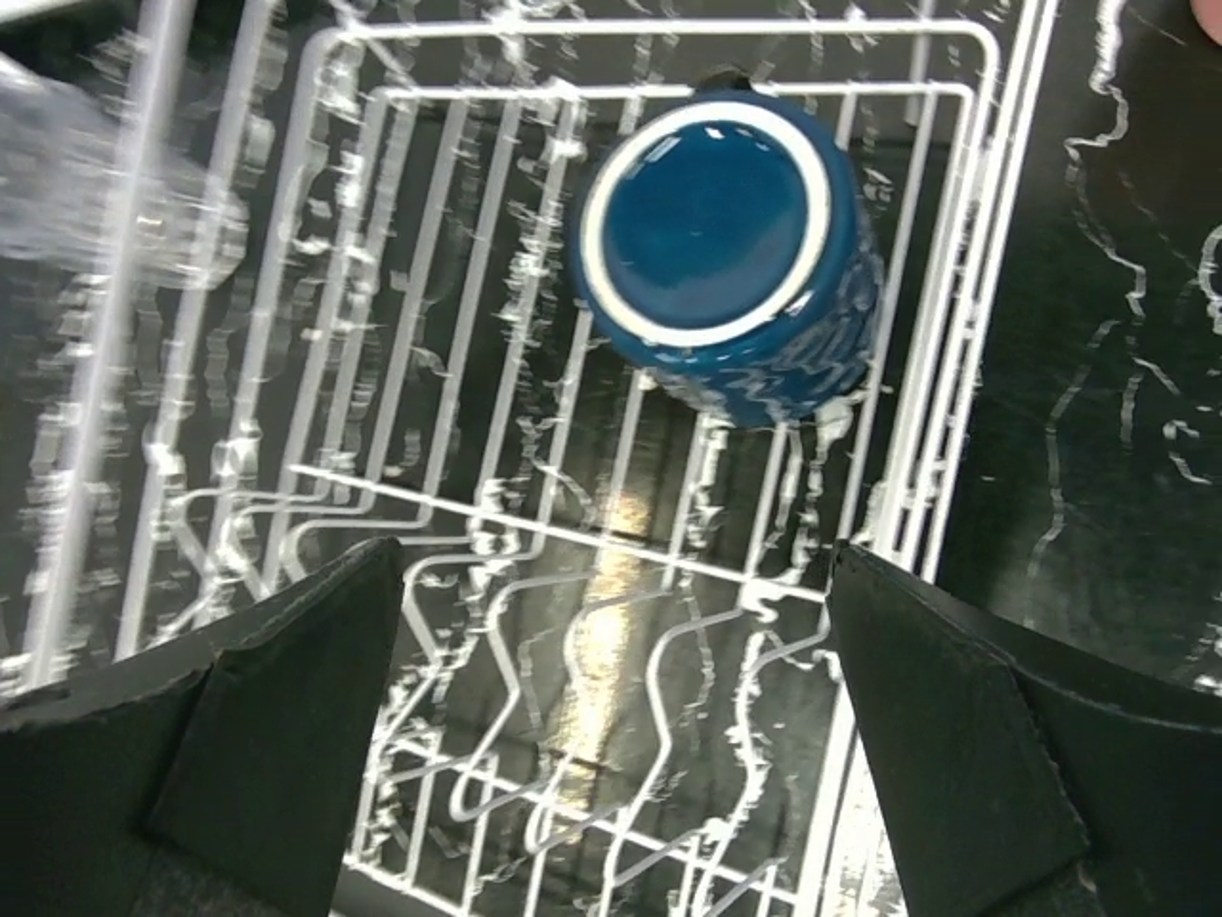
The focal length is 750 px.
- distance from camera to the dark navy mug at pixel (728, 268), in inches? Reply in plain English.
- The dark navy mug at pixel (728, 268) has a depth from the camera of 8.1 inches.
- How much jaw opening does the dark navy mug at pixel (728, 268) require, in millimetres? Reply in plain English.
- Edge to edge, the dark navy mug at pixel (728, 268) spans 78 millimetres.
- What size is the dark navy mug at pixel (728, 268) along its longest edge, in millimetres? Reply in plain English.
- Tip to tip, the dark navy mug at pixel (728, 268) measures about 110 millimetres.
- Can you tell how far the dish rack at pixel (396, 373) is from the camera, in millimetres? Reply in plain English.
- The range from the camera to the dish rack at pixel (396, 373) is 372 millimetres.
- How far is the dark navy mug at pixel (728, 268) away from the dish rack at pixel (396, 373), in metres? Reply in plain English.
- The real-world distance between the dark navy mug at pixel (728, 268) and the dish rack at pixel (396, 373) is approximately 0.219 metres.
